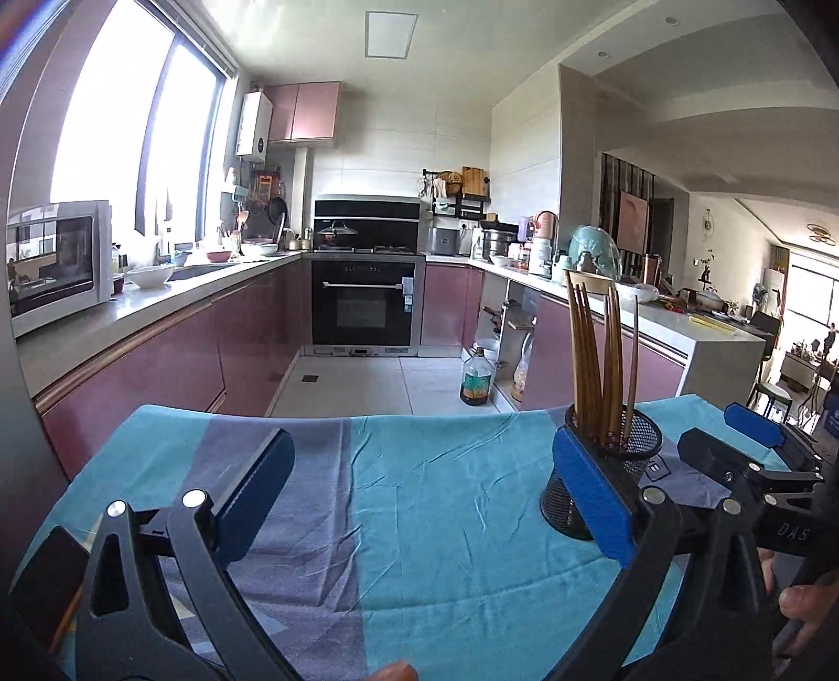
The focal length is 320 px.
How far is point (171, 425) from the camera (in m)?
0.277
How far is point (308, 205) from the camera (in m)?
2.408
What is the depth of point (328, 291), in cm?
218.8
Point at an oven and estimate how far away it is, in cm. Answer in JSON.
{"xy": [365, 299], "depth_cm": 225.6}
